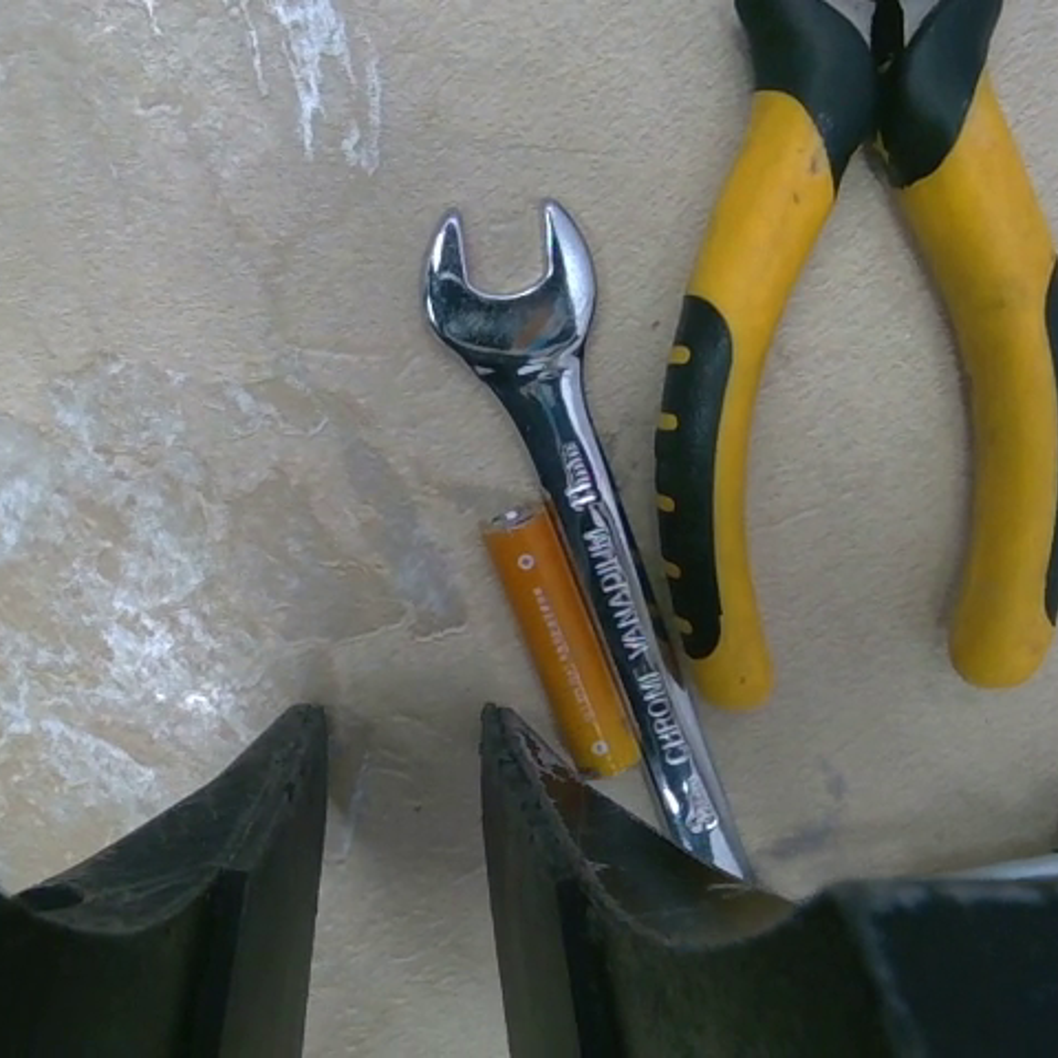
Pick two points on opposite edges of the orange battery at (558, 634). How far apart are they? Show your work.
Actual size ≈ 4.4 cm
Endpoints: (510, 510), (613, 772)
Apparent size = √((613 − 510)² + (772 − 510)²) = 282 px
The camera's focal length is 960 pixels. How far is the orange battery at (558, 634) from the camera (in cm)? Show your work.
Distance = focal length × actual size / apparent size = 960 × 4.4 / 282 = 15.0 cm
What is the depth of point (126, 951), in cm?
4.5
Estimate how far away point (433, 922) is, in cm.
16.1
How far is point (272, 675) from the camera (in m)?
0.151
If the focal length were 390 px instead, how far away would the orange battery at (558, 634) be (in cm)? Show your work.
Distance = focal length × actual size / apparent size = 390 × 4.4 / 282 = 6.1 cm
